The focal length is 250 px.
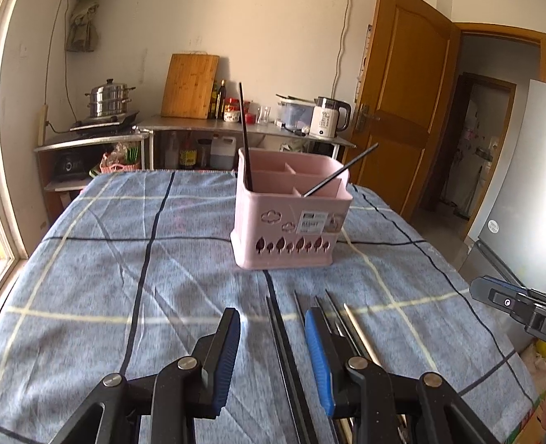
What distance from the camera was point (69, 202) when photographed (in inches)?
49.99

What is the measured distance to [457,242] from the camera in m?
2.349

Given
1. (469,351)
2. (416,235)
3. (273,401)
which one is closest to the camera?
(273,401)

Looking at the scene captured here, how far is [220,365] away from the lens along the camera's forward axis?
0.076 m

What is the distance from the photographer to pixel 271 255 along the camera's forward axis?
34.2cm

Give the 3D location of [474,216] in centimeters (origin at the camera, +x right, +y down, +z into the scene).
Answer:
(230.3, -13.5, 224.2)

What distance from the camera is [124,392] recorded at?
5.6 cm

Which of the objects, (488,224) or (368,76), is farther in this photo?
(368,76)

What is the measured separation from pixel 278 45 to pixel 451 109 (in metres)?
2.344

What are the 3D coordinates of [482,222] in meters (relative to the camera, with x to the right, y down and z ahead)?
(2.319, -0.072, 2.117)

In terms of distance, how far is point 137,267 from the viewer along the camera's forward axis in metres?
0.298

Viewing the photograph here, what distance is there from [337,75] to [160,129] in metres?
1.255

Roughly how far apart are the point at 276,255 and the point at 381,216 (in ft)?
1.142

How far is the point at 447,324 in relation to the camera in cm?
28.7

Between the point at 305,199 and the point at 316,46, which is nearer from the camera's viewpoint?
the point at 305,199

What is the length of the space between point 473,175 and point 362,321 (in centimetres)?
409.1

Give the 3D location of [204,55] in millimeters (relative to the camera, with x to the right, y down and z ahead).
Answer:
(-427, -1068, 1314)

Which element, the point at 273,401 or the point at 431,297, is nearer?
the point at 273,401

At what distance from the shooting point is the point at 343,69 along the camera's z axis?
5.105ft

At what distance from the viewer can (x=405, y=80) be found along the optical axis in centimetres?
130.5

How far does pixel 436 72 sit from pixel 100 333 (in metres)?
2.095

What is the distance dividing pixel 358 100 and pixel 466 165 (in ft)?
8.974

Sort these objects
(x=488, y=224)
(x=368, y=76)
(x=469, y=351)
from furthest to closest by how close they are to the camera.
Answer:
(x=368, y=76) → (x=488, y=224) → (x=469, y=351)
